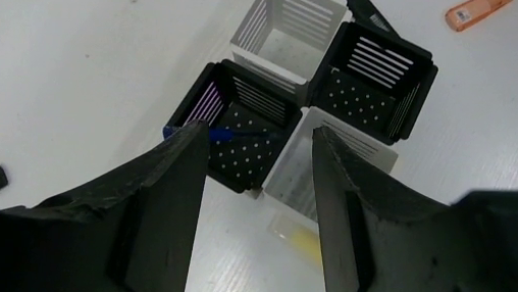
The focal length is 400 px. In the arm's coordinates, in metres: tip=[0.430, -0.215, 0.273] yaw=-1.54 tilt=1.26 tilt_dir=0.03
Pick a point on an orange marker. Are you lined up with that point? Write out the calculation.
Orange marker: at (472, 11)
Spot straight below the gripper: (271, 188)
Error right in the picture ≈ 0.218 m
Error up in the picture ≈ 0.200 m
Picture right, in the arm's axes = (cos(yaw), sin(yaw)) = (cos(-1.54), sin(-1.54)) = (0.031, -1.000)
Picture up, in the arm's axes = (-sin(yaw), cos(yaw)) = (1.000, 0.031)
Move = error right · picture right + error up · picture up = 0.218 · (0.031, -1.000) + 0.200 · (1.000, 0.031) = (0.207, -0.212) m
Target = tip + move = (0.430, -0.215) + (0.207, -0.212) = (0.637, -0.427) m
Distance to move = √(0.207² + (-0.212)²) = 0.296 m
Lined up (within 0.02 m)? 0.296 ≥ 0.02, so no
